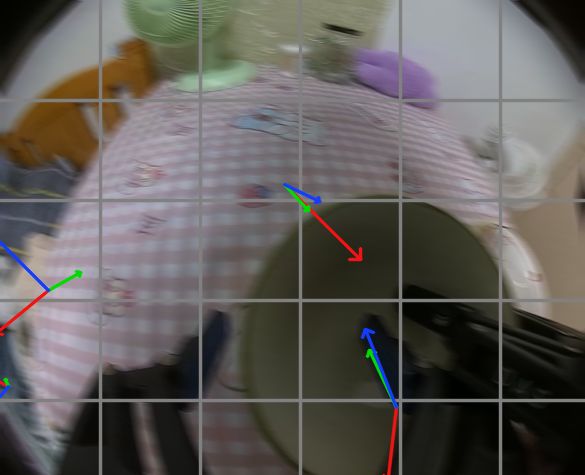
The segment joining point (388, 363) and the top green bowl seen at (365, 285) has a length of 5.1 centimeters.
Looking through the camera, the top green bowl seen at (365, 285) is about 12.0 centimeters away.
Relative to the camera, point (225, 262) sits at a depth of 17.7 centimeters.
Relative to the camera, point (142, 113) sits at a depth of 26.6 centimeters.
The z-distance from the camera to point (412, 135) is 31.2 centimeters.
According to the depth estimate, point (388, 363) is 7.6 centimeters from the camera.
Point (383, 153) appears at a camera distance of 26.9 centimeters.
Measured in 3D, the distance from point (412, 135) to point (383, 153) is 11.5 centimeters.
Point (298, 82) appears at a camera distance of 34.8 centimeters.
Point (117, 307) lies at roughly 14.6 centimeters from the camera.
